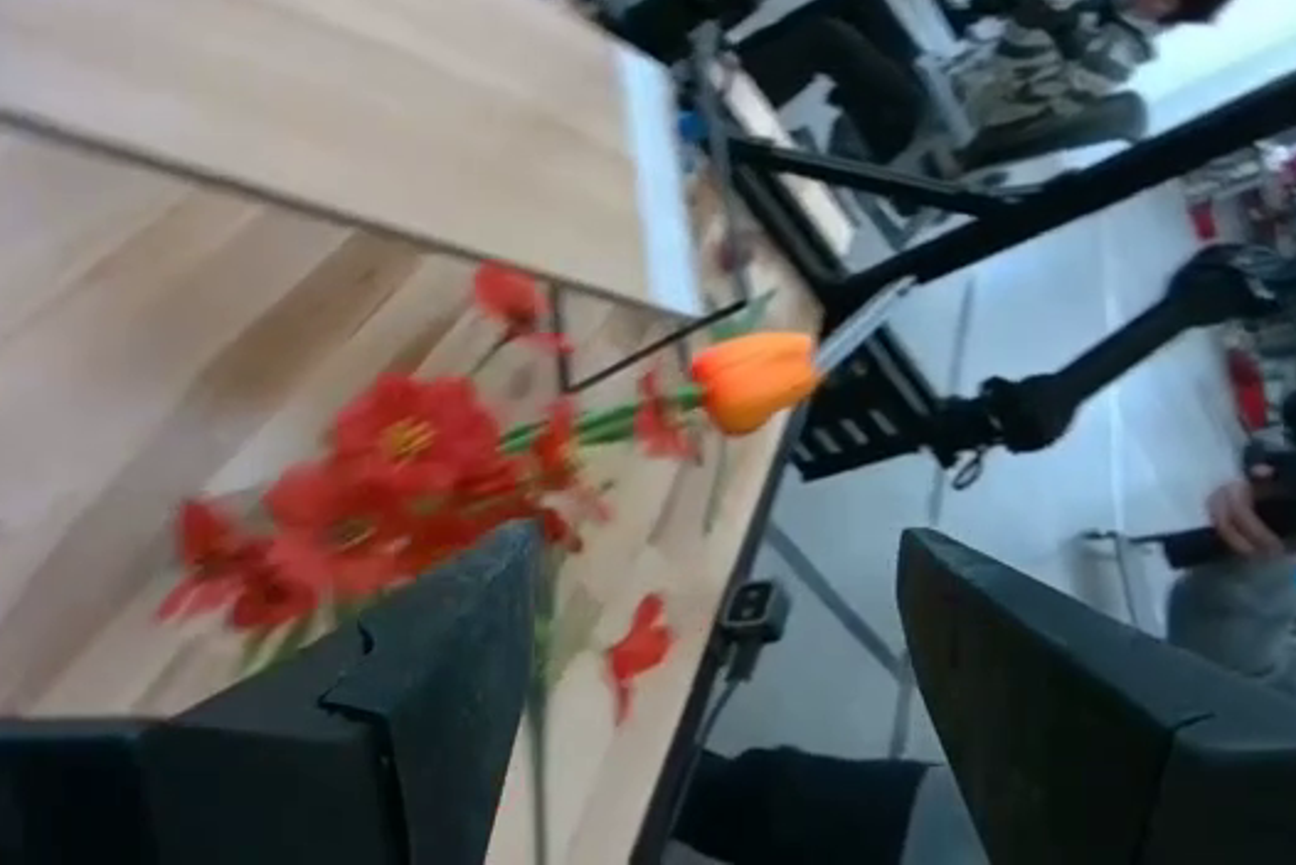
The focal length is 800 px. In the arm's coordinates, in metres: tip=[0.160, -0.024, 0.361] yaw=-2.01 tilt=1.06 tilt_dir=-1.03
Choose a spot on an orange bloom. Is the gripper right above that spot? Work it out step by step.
Orange bloom: at (755, 370)
Going straight down, the gripper lands at: (85, 739)
Offset right in the picture ≈ 0.103 m
Offset up in the picture ≈ 0.104 m
Picture right, in the arm's axes = (cos(yaw), sin(yaw)) = (cos(-2.01), sin(-2.01)) = (-0.425, -0.905)
Picture up, in the arm's axes = (-sin(yaw), cos(yaw)) = (0.905, -0.425)
Move = offset right * picture right + offset up * picture up = 0.103 * (-0.425, -0.905) + 0.104 * (0.905, -0.425) = (0.050, -0.137) m
Goal = tip + move = (0.160, -0.024) + (0.050, -0.137) = (0.210, -0.161) m
Distance to move = sqrt(0.050^2 + (-0.137)^2) = 0.146 m
Lined up (within 0.02 m)? 0.146 >= 0.02, so no
